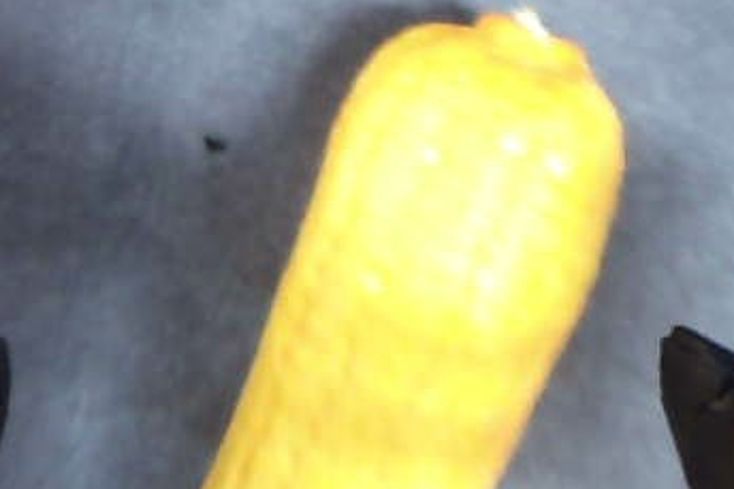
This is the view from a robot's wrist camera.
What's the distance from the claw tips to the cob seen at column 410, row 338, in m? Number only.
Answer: 0.013
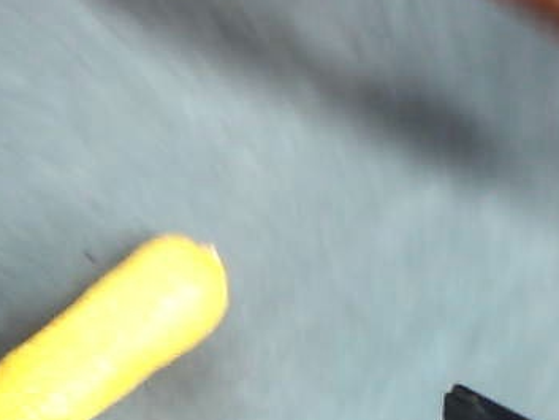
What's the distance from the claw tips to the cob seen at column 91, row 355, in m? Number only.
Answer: 0.147
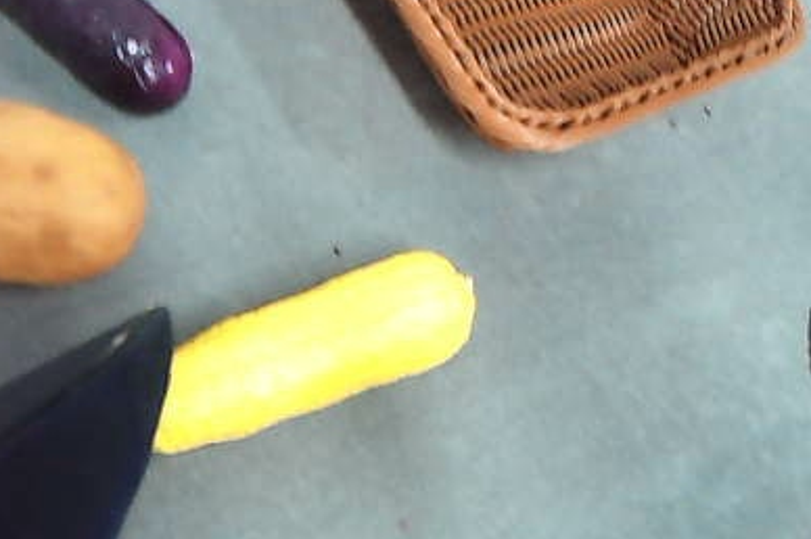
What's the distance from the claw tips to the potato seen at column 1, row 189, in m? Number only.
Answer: 0.247
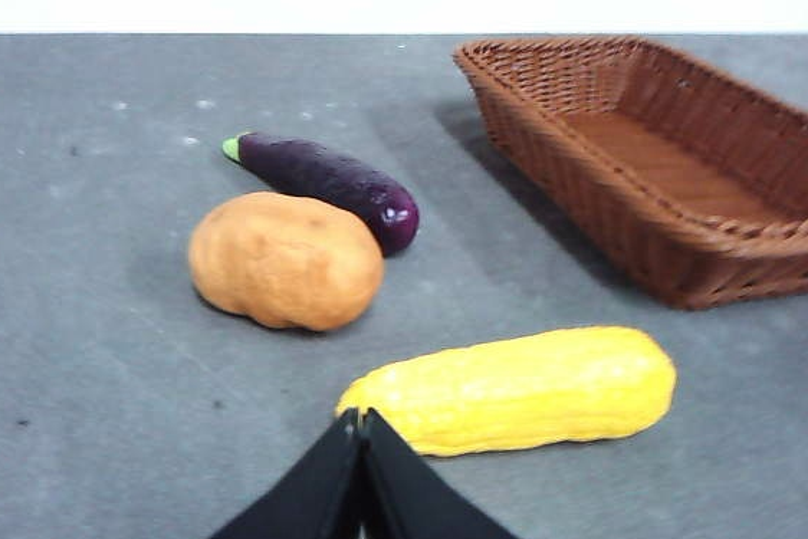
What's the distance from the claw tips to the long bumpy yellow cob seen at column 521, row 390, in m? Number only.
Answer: 0.123
